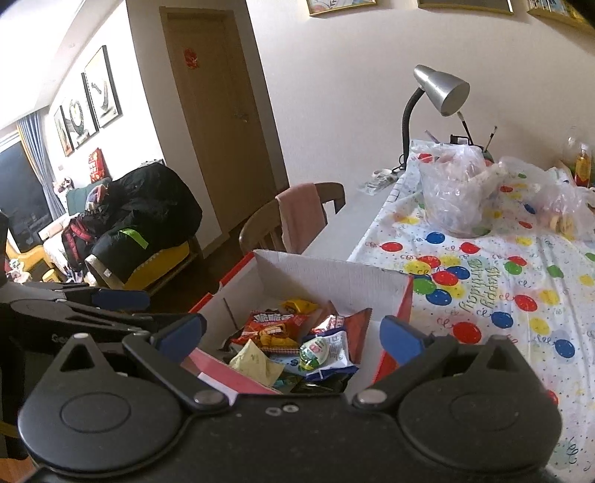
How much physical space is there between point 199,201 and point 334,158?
1.33 m

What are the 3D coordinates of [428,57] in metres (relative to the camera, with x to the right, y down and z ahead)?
(0.492, -0.706, 0.727)

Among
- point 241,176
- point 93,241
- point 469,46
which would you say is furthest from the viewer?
point 241,176

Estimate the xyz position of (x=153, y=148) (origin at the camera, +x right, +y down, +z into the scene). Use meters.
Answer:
(-1.015, -0.763, 1.743)

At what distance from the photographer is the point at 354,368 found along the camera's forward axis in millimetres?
305

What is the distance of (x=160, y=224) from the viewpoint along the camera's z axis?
63.68 inches

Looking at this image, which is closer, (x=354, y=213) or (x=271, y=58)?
(x=354, y=213)

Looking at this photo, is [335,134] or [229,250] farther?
[229,250]

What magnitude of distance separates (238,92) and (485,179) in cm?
244.5

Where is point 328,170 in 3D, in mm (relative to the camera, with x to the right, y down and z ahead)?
(166, -372, 1215)

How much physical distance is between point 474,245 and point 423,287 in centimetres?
18.5

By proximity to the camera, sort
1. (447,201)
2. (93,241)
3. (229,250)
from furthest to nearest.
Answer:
1. (229,250)
2. (93,241)
3. (447,201)

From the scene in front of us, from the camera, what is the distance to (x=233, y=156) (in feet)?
7.82

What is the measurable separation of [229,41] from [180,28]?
1.948 feet

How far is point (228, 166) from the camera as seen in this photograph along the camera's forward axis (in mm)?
2336

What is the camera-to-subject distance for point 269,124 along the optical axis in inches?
102.74

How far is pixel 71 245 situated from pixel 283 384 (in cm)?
193.7

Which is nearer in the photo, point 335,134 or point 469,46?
point 469,46

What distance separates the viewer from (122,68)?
1429 millimetres

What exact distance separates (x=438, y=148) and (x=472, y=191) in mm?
161

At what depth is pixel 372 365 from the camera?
359mm

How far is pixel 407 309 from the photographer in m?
0.34

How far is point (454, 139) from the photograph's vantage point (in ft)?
2.27
